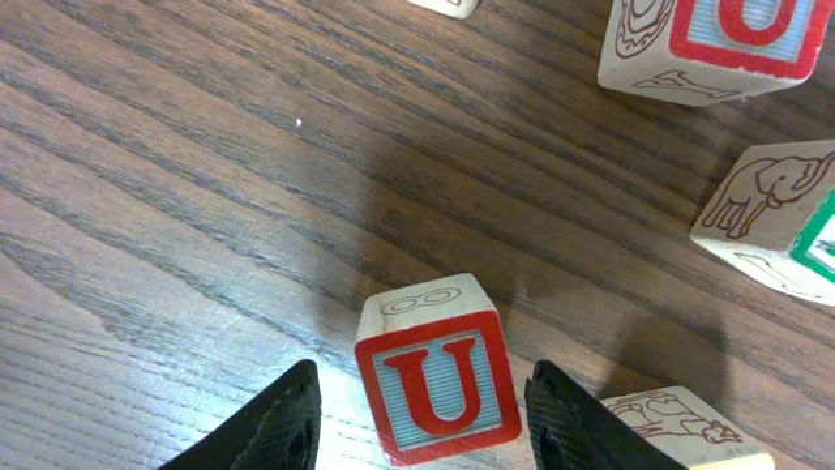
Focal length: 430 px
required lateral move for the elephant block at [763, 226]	right
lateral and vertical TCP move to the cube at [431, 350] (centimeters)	right 0.3 and up 1.4
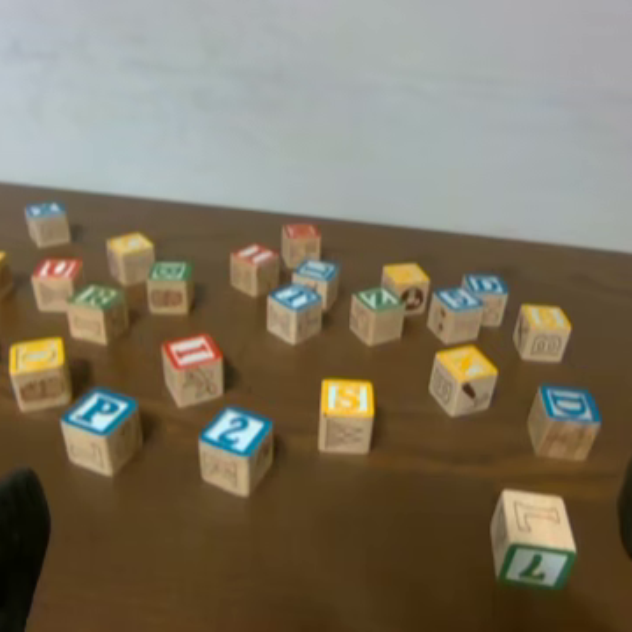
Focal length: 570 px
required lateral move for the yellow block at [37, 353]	left
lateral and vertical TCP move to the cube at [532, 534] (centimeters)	right 9.1 and down 12.6
